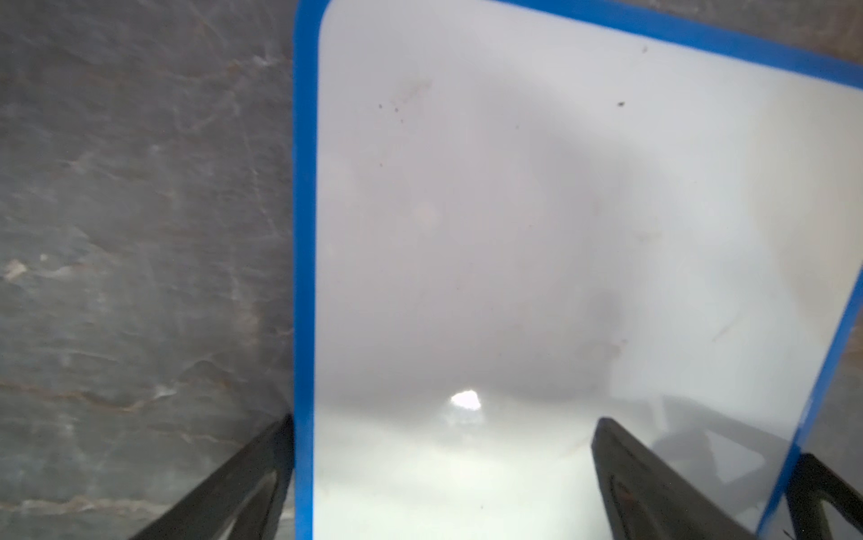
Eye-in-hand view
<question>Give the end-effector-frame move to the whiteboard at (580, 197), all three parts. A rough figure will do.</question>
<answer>Roughly 0.04 metres right, 0.06 metres up and 0.03 metres forward.</answer>
